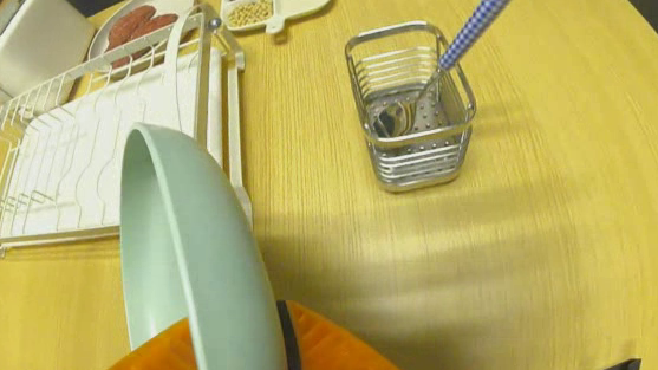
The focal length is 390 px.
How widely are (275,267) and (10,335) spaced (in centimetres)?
38.3

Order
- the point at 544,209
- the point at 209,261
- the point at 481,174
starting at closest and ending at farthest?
the point at 209,261, the point at 544,209, the point at 481,174

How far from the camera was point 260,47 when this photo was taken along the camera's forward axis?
0.434 meters

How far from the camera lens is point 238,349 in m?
0.082

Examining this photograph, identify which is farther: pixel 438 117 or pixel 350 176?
pixel 350 176

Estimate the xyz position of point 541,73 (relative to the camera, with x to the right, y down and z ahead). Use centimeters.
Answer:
(21.7, -11.7, 32.9)

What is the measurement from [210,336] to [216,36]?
41.4 centimetres

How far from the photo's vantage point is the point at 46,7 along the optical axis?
0.439m

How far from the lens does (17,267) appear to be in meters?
0.377

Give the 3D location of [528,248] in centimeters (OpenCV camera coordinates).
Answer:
(15.8, 5.9, 27.2)

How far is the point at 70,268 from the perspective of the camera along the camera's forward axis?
0.358 m

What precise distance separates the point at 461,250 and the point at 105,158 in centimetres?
39.2

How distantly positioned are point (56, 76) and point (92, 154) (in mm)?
204

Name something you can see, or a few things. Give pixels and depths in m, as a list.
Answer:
- dish rack (80,151): 0.417 m
- basket (411,105): 0.315 m
- spoon (453,51): 0.226 m

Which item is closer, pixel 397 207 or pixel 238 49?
pixel 397 207

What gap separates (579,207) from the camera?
27.2cm

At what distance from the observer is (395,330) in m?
0.271

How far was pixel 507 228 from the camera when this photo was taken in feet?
0.931
